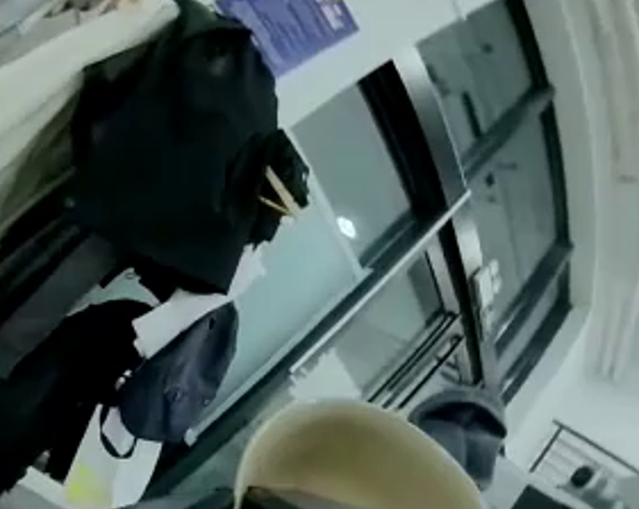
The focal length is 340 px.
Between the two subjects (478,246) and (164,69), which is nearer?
(164,69)

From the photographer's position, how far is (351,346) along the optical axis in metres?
1.93

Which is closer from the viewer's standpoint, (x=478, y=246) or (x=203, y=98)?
(x=203, y=98)

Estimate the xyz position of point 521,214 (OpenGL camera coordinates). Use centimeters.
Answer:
(181.1, 39.5, -305.3)

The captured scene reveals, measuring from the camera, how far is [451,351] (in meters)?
2.47

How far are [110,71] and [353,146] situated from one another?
144.2 centimetres

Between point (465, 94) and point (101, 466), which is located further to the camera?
point (465, 94)

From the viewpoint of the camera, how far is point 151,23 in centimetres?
53.7

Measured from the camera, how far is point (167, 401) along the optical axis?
60.9 centimetres

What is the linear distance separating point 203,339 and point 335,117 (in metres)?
1.37

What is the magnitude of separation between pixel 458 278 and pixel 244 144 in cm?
207.1

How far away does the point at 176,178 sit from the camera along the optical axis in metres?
0.53

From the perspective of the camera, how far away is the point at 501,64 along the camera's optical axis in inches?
103.79

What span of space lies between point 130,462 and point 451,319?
7.441 feet

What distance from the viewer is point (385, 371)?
2.18m

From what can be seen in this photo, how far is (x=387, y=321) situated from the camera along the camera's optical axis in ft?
6.83

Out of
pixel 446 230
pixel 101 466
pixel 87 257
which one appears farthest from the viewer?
pixel 446 230

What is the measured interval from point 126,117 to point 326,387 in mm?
1683

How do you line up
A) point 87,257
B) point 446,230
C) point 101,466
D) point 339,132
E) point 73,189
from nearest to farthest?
point 73,189 < point 87,257 < point 101,466 < point 339,132 < point 446,230

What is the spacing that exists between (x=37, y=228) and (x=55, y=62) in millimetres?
395

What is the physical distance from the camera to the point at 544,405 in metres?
3.51

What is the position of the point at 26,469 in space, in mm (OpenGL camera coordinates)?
(-619, -452, -469)

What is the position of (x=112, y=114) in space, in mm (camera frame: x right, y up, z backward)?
(-309, 235, -472)
